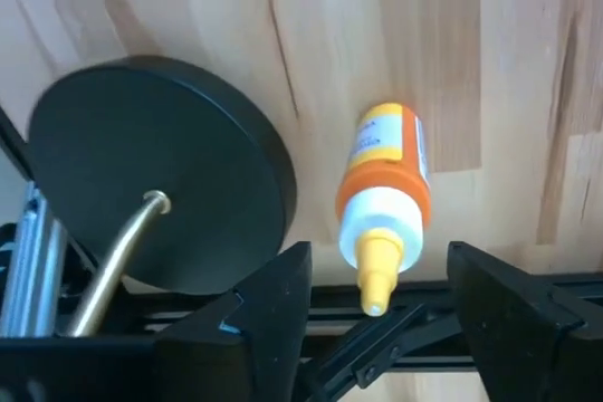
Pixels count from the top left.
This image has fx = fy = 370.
Measure how far the orange bottle seen at (383,200) is from the gripper's fingertips.
Approximately 2 cm
